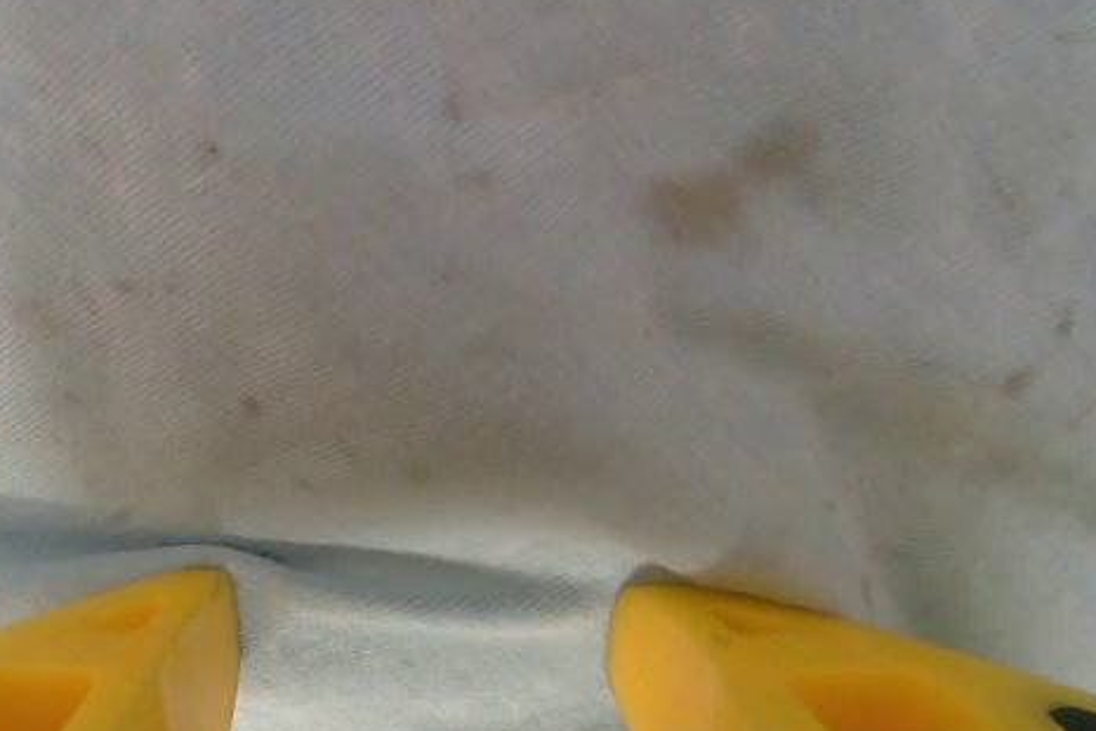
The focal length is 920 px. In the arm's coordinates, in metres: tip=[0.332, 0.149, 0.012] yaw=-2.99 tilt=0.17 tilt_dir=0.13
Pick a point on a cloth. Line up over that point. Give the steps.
Cloth: at (434, 170)
Going straight down, the gripper lands at: (439, 610)
Error right in the picture: about 0.000 m
Error up in the picture: about 0.049 m
Picture right, in the arm's axes = (cos(yaw), sin(yaw)) = (cos(-2.99), sin(-2.99)) = (-0.989, -0.151)
Picture up, in the arm's axes = (-sin(yaw), cos(yaw)) = (0.151, -0.989)
Move = error right * picture right + error up * picture up = 0.000 * (-0.989, -0.151) + 0.049 * (0.151, -0.989) = (0.007, -0.048) m
New position = tip + move = (0.332, 0.149) + (0.007, -0.048) = (0.339, 0.101) m
Length of the move = sqrt(0.007^2 + (-0.048)^2) = 0.049 m
Lined up before the move (within 0.02 m)? 0.049 >= 0.02, so no
